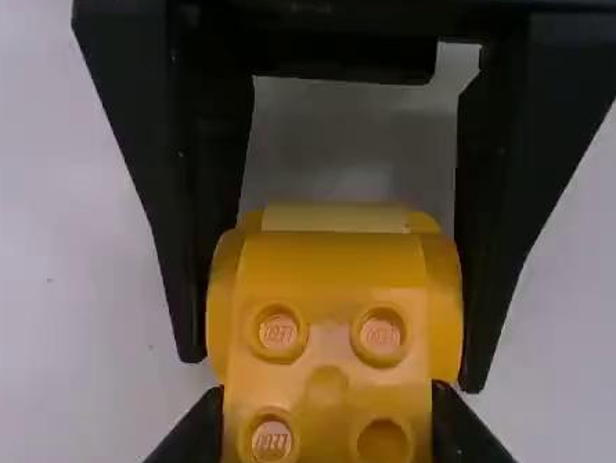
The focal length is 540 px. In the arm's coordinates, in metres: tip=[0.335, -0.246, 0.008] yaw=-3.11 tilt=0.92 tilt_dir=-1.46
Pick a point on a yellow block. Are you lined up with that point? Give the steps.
Yellow block: pixel (335, 323)
Spot straight below the gripper: (327, 413)
Gap right in the image ≈ 0.002 m
Gap up in the image ≈ 0.012 m
Image right, in the arm's axes = (cos(yaw), sin(yaw)) = (cos(-3.11), sin(-3.11)) = (-1.000, -0.032)
Image up, in the arm's axes = (-sin(yaw), cos(yaw)) = (0.032, -1.000)
Move = gap right × image right + gap up × image up = 0.002 × (-1.000, -0.032) + 0.012 × (0.032, -1.000) = (-0.002, -0.012) m
Goal = tip + move = (0.335, -0.246) + (-0.002, -0.012) = (0.333, -0.258) m
Length of the move = √((-0.002)² + (-0.012)²) = 0.012 m
Lined up (within 0.02 m)? 0.012 < 0.02, so yes
